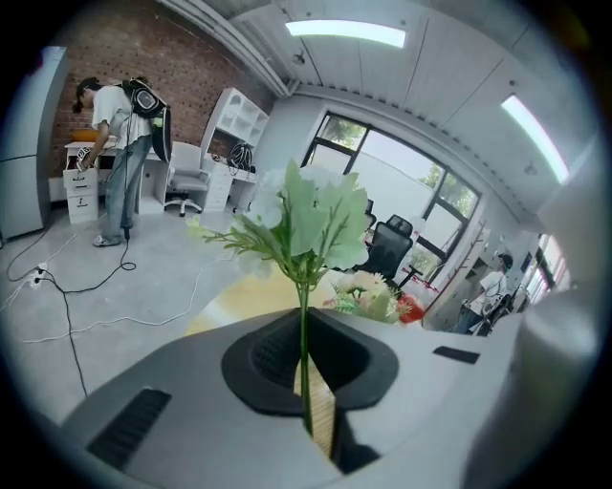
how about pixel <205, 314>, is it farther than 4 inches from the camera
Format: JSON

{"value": true}

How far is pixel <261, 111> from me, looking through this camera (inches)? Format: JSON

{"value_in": 81.1}

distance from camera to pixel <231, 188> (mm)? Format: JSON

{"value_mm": 2643}

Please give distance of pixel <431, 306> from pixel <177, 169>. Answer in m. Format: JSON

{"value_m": 3.820}

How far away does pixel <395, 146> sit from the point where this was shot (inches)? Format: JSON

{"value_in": 87.6}

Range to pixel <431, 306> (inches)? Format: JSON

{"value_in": 56.6}

